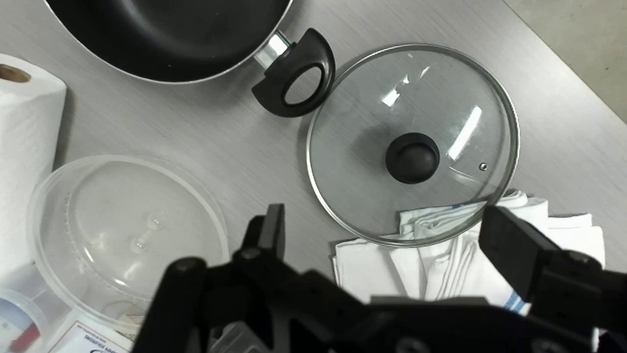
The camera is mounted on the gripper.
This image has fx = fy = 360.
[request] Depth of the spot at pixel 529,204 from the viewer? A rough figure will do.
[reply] ~44 centimeters
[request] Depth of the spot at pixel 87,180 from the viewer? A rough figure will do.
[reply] ~50 centimeters
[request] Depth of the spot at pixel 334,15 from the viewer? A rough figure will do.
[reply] ~40 centimeters
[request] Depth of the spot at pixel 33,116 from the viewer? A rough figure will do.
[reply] ~41 centimeters
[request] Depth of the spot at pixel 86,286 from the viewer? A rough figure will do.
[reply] ~55 centimeters
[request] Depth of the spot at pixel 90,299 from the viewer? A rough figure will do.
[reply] ~56 centimeters
